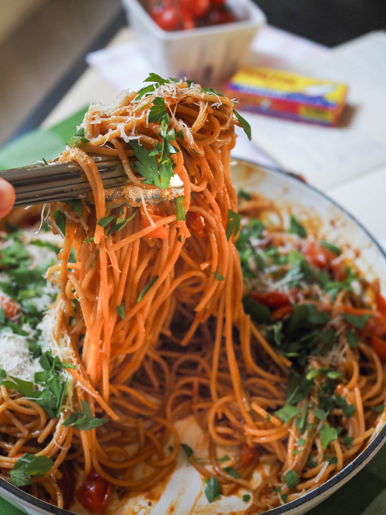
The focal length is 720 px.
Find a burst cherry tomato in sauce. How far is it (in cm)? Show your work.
Pixel: (271, 298)
Opposite edges: (250, 296), (289, 301)
Size in the image = √((289 − 250)² + (301 − 296)²) = 39 px
Real size ≈ 2.8 cm
Distance = focal length × real size ÷ size in the image = 720 × 2.8 ÷ 39 = 51.7 cm
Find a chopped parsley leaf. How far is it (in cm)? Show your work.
Pixel: (84, 419)
Opposite edges: (66, 419), (108, 419)
Size in the image = 108 − 66 = 42 px
Real size ≈ 2.5 cm
Distance = focal length × real size ÷ size in the image = 720 × 2.5 ÷ 42 = 42.9 cm
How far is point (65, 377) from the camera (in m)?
0.435
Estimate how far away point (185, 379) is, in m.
0.483
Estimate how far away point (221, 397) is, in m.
0.472
